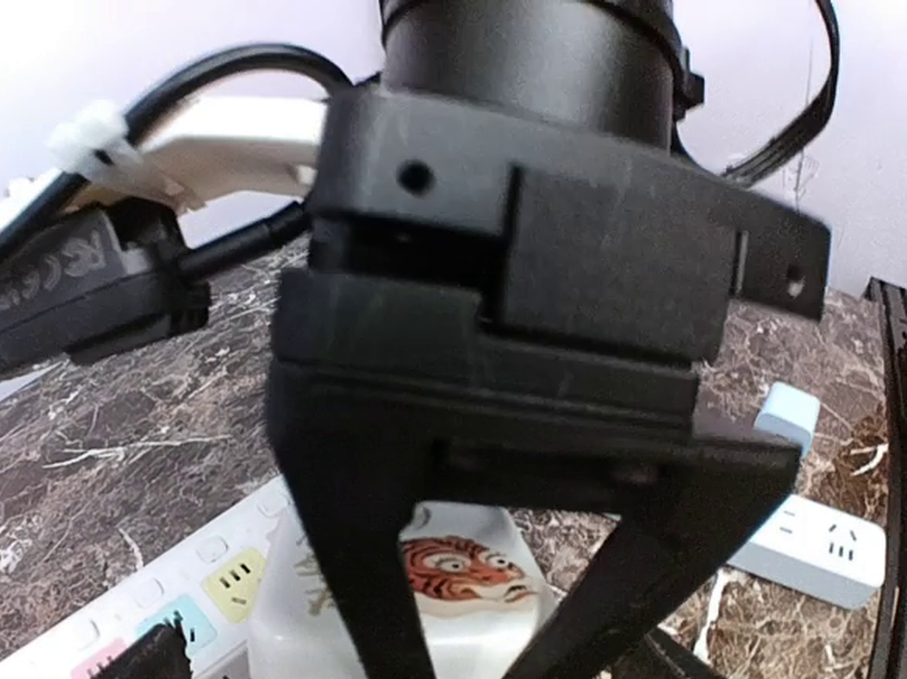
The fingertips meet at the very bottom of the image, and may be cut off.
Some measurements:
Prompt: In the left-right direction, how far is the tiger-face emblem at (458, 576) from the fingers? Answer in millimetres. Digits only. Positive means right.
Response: 10

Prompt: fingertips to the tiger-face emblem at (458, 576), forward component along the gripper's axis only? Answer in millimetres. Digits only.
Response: 12

